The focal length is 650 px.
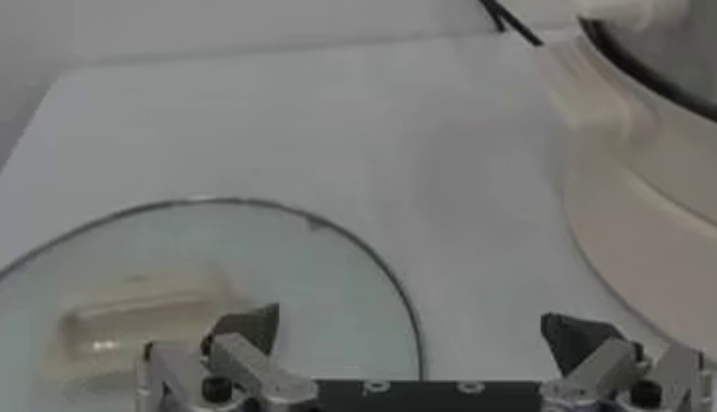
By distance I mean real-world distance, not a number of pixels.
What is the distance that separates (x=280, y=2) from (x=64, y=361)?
424mm

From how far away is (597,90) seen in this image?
33.5 centimetres

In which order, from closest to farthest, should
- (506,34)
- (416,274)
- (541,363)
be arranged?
(541,363) < (416,274) < (506,34)

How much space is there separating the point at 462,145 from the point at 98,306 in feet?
1.033

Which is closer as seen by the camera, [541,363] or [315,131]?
[541,363]

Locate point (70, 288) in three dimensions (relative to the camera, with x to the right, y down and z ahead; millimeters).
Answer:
(-179, 50, 412)

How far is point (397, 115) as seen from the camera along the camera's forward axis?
574 millimetres

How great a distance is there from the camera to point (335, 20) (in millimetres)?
661

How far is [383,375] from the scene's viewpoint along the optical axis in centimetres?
36.3

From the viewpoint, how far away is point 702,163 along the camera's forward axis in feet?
0.994

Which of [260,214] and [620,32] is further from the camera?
[260,214]

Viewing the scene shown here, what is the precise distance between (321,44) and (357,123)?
152 mm

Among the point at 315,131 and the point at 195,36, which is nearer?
the point at 315,131

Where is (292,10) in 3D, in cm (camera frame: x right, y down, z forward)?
(-6.7, -19.7, 64.8)

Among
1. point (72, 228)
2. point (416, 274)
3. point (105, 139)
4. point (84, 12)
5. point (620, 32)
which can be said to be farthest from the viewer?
point (84, 12)

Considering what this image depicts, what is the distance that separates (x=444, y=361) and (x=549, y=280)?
0.094 meters

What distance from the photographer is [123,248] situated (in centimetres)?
43.9

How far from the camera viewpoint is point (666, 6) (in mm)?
277

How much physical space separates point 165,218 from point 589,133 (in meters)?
0.290

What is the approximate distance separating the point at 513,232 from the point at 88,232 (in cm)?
29.4

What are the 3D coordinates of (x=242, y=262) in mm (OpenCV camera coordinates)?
(-75, 36, 429)

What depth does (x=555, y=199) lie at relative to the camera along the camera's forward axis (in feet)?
1.573

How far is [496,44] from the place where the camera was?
675 mm
